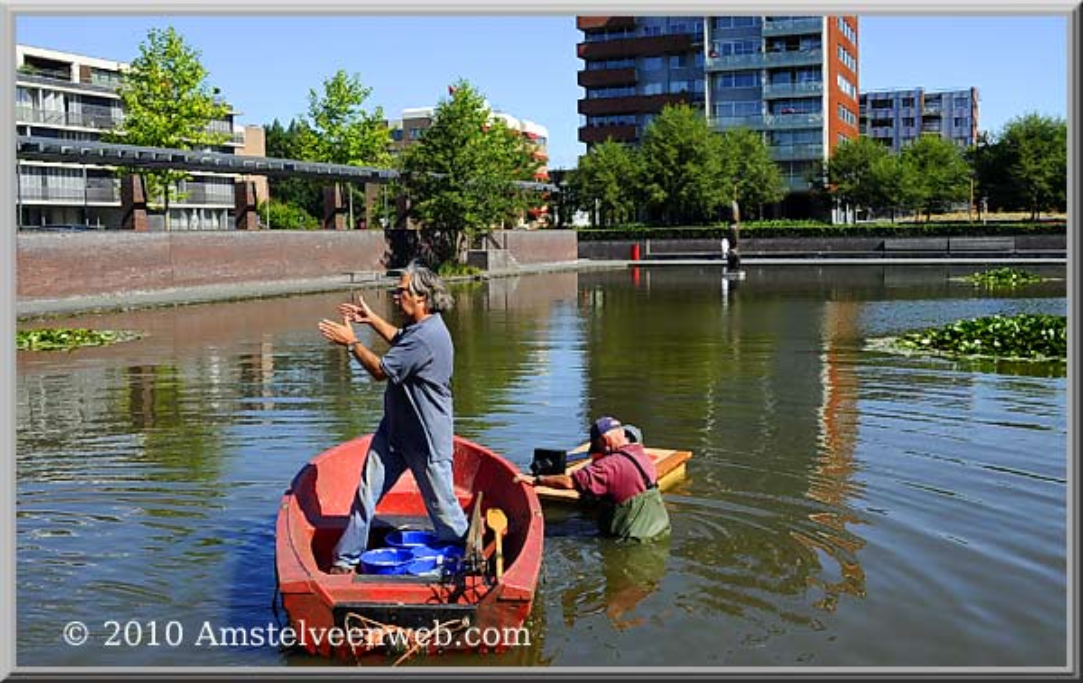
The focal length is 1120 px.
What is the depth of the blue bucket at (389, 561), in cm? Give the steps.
Edges: (359, 558), (412, 558)
Real size: about 33.3 cm
Size in the image = 412 - 359 = 53 px
Distance = focal length * real size / size in the image = 1120 * 33.3 / 53 = 703.7 cm
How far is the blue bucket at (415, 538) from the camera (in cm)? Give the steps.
Edges: (385, 538), (438, 538)
Real size: about 35.6 cm
Size in the image = 438 - 385 = 53 px
Distance = focal length * real size / size in the image = 1120 * 35.6 / 53 = 752.3 cm
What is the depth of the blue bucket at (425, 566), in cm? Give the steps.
Edges: (406, 567), (439, 567)
Real size: about 20.1 cm
Size in the image = 439 - 406 = 33 px
Distance = focal length * real size / size in the image = 1120 * 20.1 / 33 = 682.2 cm
